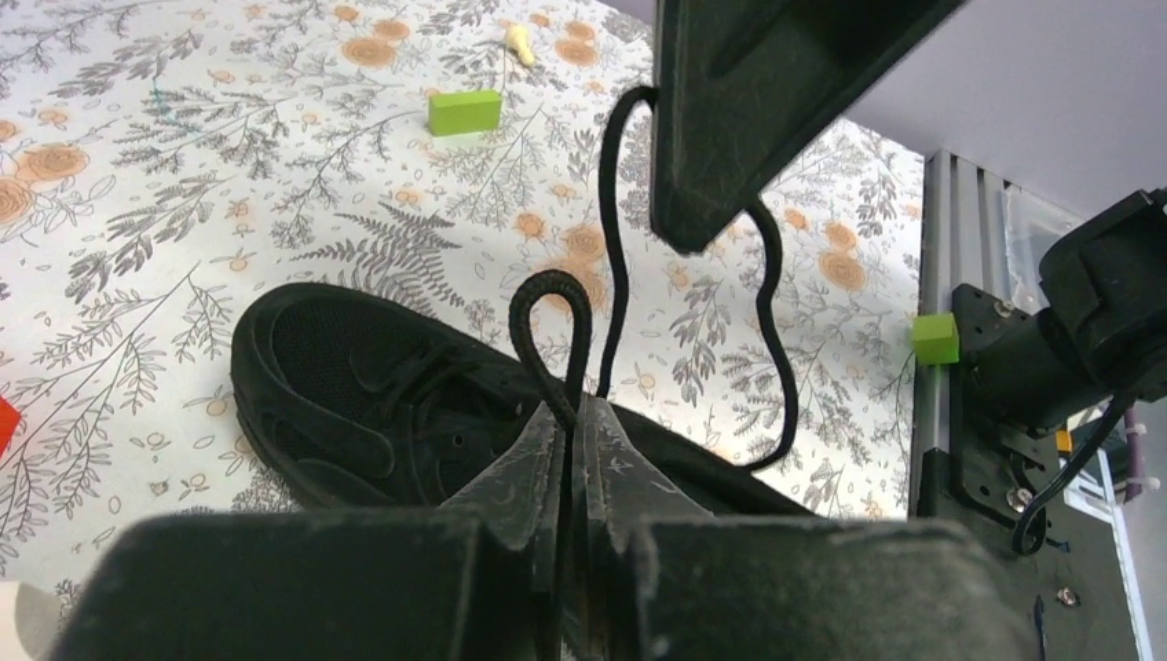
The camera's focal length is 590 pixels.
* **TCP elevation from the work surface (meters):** 0.15
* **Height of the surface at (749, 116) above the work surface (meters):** 0.22
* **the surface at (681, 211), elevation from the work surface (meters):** 0.20
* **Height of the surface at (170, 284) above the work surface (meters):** 0.00
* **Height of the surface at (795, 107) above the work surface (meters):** 0.22
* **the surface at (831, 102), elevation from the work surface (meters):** 0.23
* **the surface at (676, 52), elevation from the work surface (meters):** 0.22
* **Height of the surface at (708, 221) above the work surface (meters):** 0.20
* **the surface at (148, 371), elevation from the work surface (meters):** 0.00
